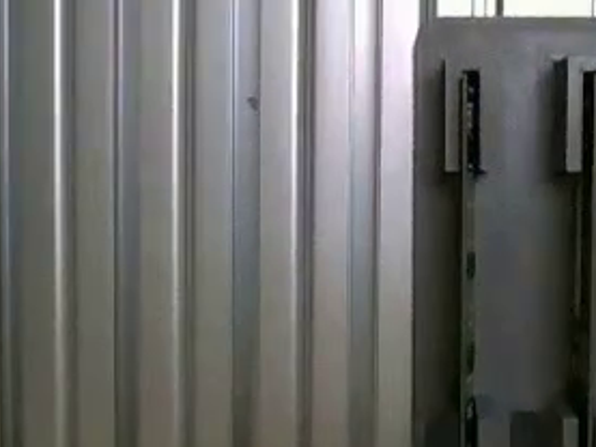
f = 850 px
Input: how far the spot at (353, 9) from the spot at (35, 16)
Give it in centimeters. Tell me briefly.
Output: Somewhere around 10.8 centimetres.
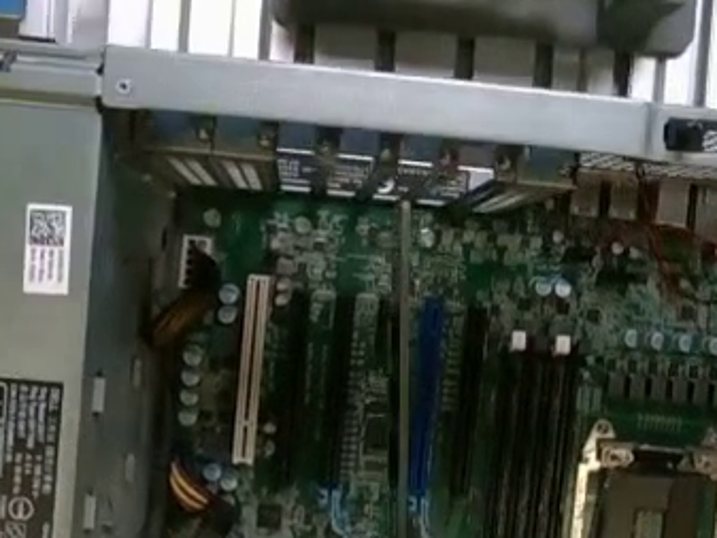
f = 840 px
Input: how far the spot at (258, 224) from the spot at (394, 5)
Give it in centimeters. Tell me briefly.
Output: Somewhere around 12.4 centimetres.
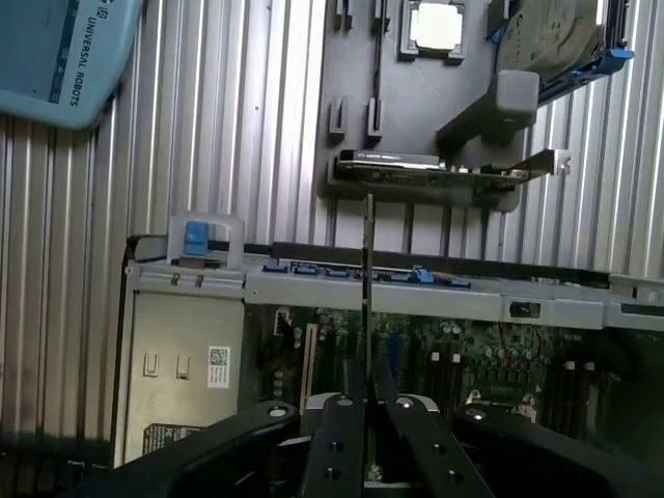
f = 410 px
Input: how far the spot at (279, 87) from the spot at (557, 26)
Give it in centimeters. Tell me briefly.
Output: Somewhere around 24.5 centimetres.
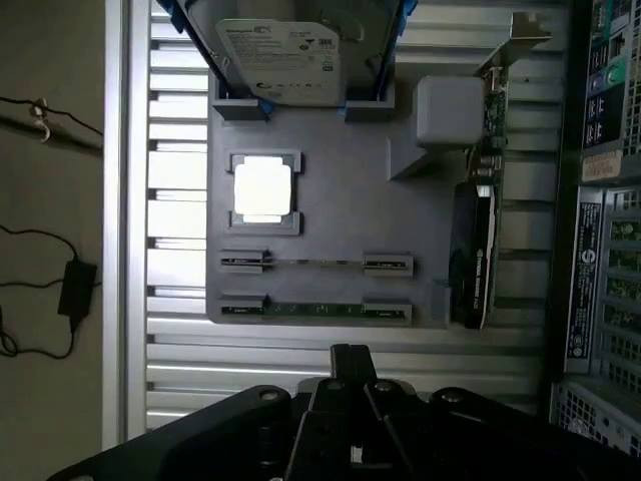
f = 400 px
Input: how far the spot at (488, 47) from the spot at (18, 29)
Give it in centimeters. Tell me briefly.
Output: Somewhere around 145.2 centimetres.
